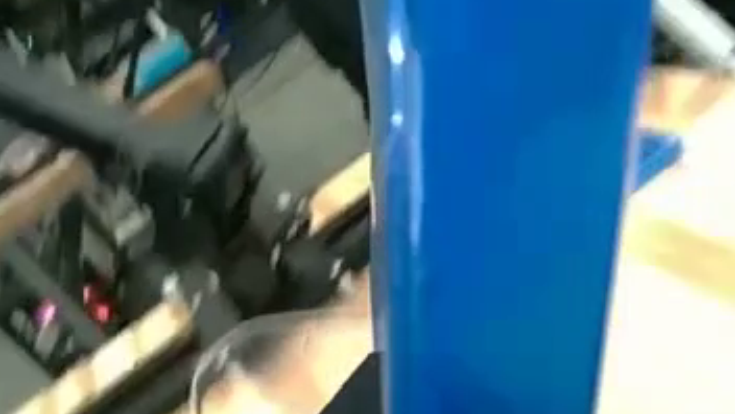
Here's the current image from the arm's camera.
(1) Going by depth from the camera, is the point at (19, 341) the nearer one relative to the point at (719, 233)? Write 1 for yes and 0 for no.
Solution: 0
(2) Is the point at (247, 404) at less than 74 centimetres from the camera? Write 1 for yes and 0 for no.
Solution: 1
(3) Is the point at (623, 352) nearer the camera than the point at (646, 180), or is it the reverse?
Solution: the point at (623, 352)
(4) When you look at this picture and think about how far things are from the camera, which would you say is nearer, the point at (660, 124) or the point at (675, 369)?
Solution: the point at (675, 369)
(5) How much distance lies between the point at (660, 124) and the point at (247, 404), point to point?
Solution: around 36.1 centimetres
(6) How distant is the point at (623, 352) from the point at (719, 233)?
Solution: around 9.6 centimetres
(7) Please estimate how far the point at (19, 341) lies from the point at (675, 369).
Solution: around 217.2 centimetres
